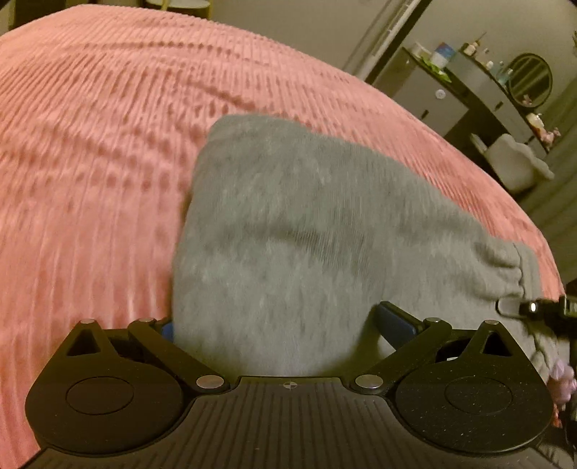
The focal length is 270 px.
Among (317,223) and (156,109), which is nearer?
(317,223)

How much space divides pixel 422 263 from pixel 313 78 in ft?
0.984

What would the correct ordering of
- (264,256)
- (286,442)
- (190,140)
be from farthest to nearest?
(190,140) > (264,256) > (286,442)

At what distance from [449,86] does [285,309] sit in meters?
1.503

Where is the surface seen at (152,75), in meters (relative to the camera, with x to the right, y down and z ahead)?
(-0.138, -0.166, 0.207)

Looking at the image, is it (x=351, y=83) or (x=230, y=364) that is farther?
(x=351, y=83)

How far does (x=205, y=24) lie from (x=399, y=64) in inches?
49.28

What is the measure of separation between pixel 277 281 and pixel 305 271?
0.015m

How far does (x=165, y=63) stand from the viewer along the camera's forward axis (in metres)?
0.225

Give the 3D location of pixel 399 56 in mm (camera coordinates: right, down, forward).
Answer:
(590, -1005, 1130)

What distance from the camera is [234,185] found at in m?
0.122

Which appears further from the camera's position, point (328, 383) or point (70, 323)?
point (70, 323)

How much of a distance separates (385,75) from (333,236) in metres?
1.516

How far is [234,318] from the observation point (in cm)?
10.5

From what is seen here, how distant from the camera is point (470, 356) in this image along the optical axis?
0.203 feet

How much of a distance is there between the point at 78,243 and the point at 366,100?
0.398 meters

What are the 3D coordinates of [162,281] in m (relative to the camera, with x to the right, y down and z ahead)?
(-0.069, 0.021, 0.134)

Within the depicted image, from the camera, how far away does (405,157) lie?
31.4 cm

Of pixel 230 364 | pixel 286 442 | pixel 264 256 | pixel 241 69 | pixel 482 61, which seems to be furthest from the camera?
pixel 482 61

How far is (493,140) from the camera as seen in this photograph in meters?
1.231

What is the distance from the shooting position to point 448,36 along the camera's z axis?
3.394 feet

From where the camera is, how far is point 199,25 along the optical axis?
11.95 inches

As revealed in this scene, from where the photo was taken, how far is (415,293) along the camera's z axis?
0.483 feet
